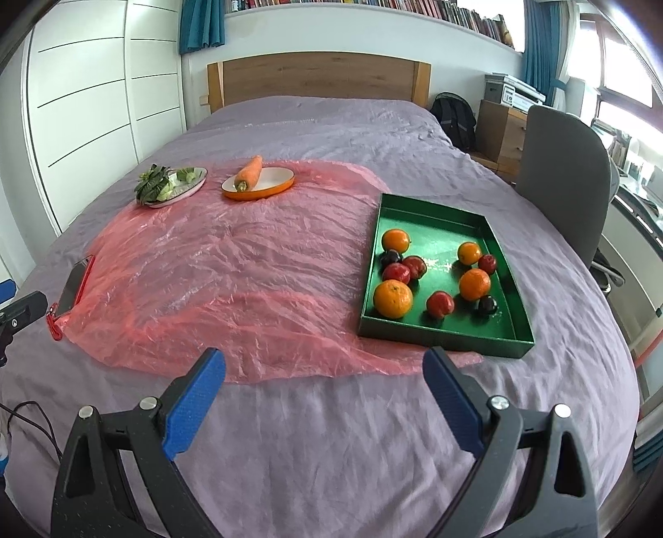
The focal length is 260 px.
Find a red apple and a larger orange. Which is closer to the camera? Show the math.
Red apple: pixel (394, 271), depth ≈ 30.3 cm
Larger orange: pixel (392, 297), depth ≈ 26.6 cm
Compare the depths: 26.6 < 30.3
Closer: larger orange
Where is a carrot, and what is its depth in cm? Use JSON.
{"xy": [247, 178], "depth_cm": 49.7}
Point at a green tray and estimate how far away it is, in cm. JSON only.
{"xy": [436, 228], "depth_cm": 42.7}
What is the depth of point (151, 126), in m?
1.145
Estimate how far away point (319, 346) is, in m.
0.235
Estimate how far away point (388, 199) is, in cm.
45.8
